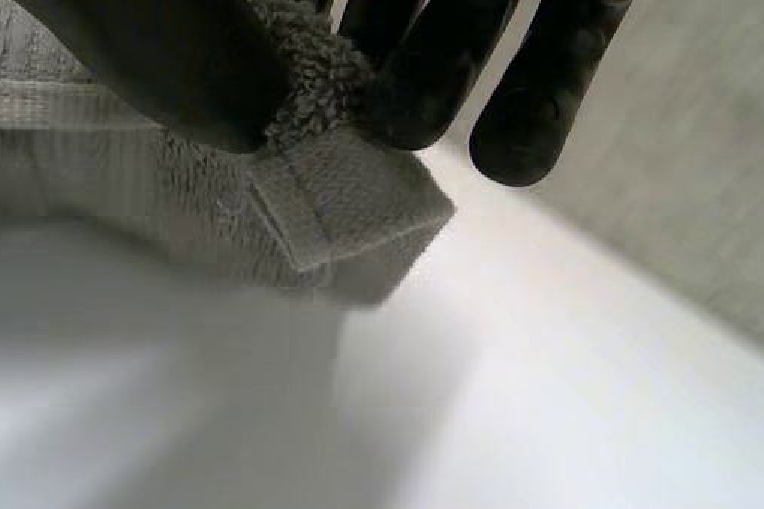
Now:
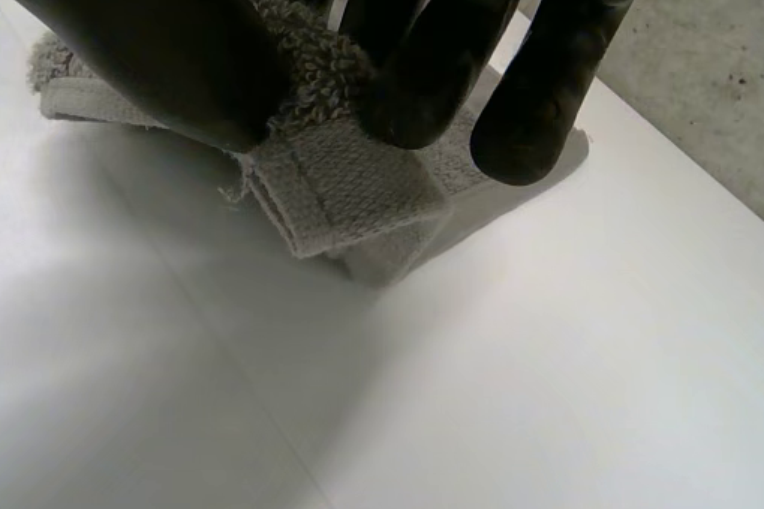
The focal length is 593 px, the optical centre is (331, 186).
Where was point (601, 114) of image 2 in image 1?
[438, 171]
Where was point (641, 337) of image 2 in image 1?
[508, 411]
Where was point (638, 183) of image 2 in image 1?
[484, 236]
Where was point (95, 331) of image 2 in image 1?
out of view
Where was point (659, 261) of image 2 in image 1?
[516, 317]
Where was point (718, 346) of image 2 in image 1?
[590, 401]
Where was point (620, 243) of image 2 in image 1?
[473, 305]
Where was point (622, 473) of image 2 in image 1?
out of view
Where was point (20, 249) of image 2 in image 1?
out of view
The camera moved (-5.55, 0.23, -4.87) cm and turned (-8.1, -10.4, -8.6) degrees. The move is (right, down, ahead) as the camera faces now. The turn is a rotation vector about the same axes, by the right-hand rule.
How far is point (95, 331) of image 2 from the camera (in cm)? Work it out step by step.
Match in image 1: out of view, so can't triangulate
Depth: about 26.2 cm
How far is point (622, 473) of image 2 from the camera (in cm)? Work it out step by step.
Match in image 1: out of view, so can't triangulate
Depth: about 31.6 cm
